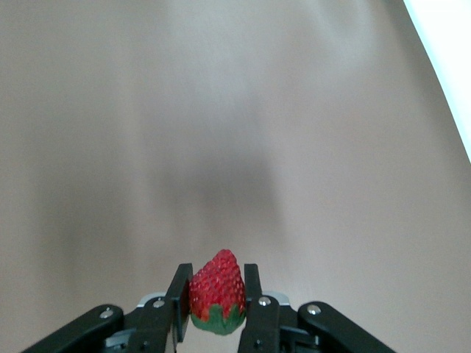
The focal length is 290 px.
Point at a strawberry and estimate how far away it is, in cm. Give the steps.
Location: (216, 287)
Edge pixels: (214, 256), (219, 333)
Size in the image = √((219 − 214)² + (333 − 256)²) = 77 px
True size ≈ 3.9 cm
Distance = focal length × true size / size in the image = 290 × 3.9 / 77 = 14.7 cm
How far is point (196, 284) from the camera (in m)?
0.142
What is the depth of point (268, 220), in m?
0.291
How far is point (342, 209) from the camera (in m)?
0.289
